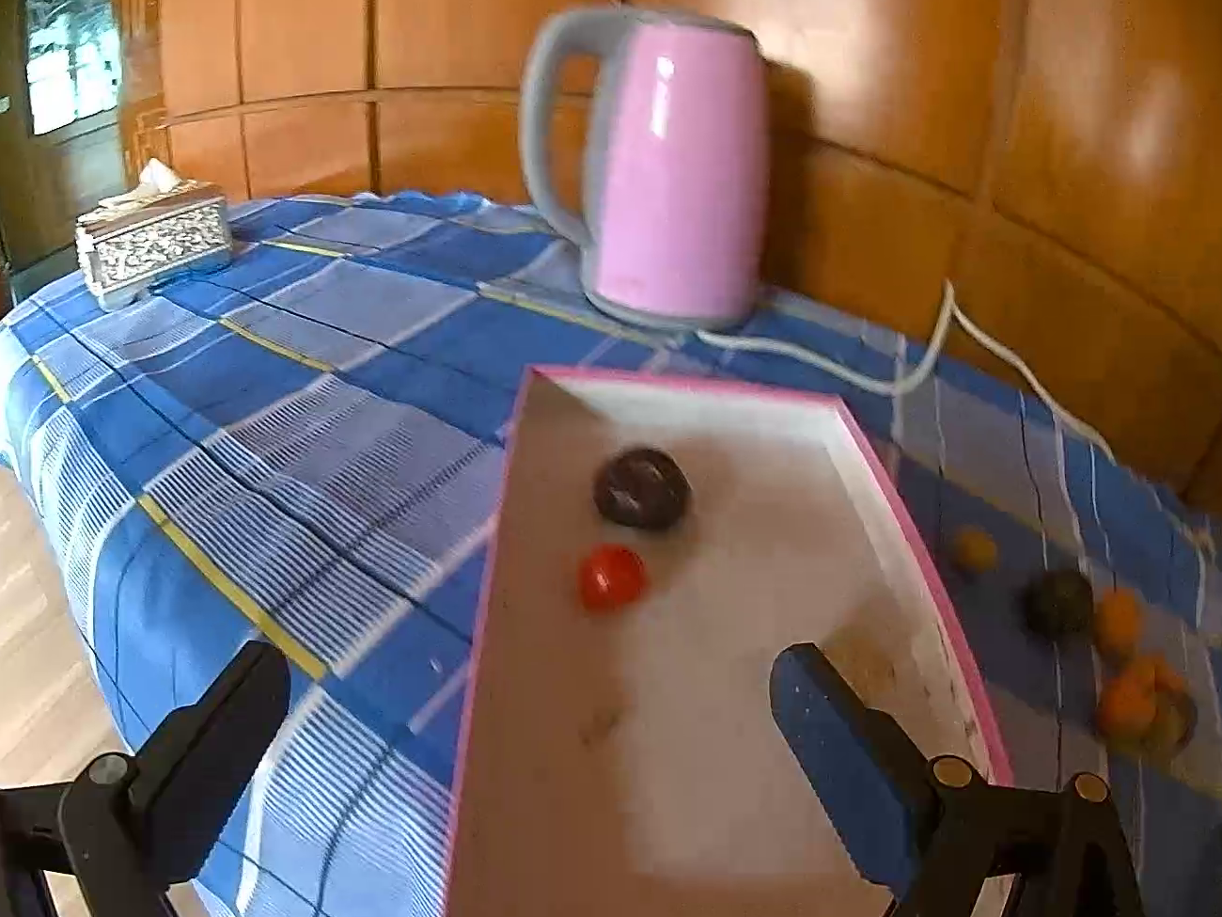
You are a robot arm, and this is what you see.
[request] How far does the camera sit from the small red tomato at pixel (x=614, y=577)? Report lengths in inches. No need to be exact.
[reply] About 8 in.
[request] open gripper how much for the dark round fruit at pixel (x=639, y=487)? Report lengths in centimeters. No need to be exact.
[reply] About 4 cm.
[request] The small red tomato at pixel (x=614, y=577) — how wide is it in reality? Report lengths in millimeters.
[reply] About 26 mm.
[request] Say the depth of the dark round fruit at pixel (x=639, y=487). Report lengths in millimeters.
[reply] About 250 mm.
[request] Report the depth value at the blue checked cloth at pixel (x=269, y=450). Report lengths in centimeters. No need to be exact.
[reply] About 30 cm.
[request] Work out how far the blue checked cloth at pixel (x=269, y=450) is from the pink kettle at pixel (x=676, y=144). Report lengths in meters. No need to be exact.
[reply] About 0.33 m.
